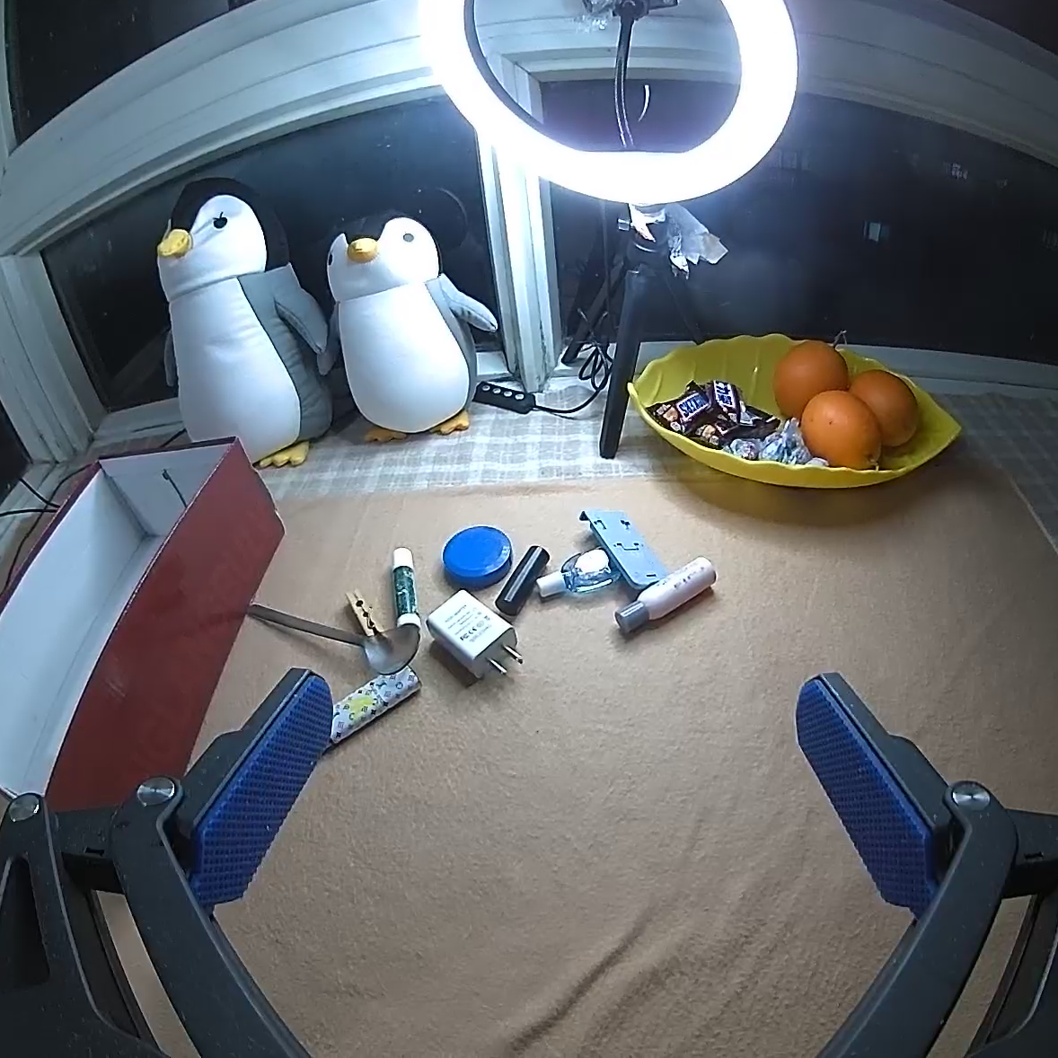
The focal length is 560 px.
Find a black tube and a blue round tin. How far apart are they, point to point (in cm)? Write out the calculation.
Black tube: pixel (522, 580), depth ≈ 36.7 cm
Blue round tin: pixel (477, 556), depth ≈ 38.6 cm
Offset in the image plane ≈ 3.6 cm
Depth offset = 38.6 − 36.7 = 1.9 cm
Straight-line distance = √(offset in the image plane² + depth offset²) = √(3.6² + 1.9²) = 4.1 cm
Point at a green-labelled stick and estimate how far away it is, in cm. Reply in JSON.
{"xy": [405, 587], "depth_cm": 36.7}
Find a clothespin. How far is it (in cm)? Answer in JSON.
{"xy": [365, 612], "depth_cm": 35.9}
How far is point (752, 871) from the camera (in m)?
0.228
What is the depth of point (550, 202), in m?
0.465
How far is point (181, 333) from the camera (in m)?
0.425
